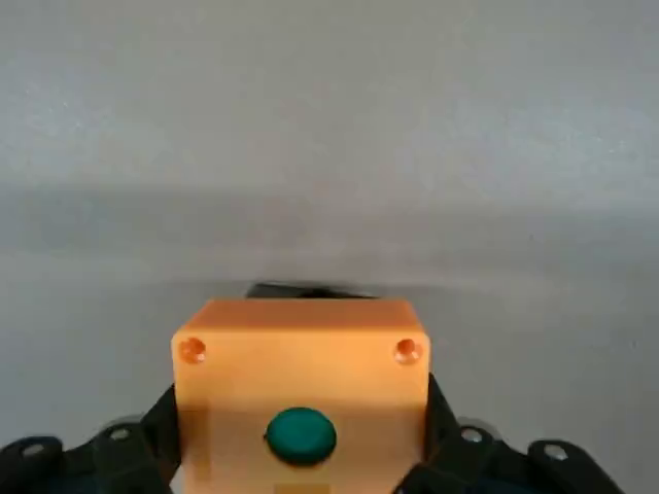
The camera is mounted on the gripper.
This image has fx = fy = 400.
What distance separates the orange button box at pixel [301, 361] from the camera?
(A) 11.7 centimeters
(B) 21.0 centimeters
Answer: (A)
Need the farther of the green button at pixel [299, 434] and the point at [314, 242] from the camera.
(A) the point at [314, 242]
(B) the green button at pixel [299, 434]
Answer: (A)
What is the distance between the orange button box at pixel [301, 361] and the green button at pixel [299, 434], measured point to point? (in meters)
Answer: 0.024 meters.
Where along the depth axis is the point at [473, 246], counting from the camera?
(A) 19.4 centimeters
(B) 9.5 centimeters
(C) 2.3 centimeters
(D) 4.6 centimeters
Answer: (A)
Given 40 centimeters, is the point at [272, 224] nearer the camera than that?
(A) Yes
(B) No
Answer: (A)
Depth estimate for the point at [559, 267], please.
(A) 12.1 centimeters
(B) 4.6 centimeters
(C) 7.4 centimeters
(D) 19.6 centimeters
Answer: (D)
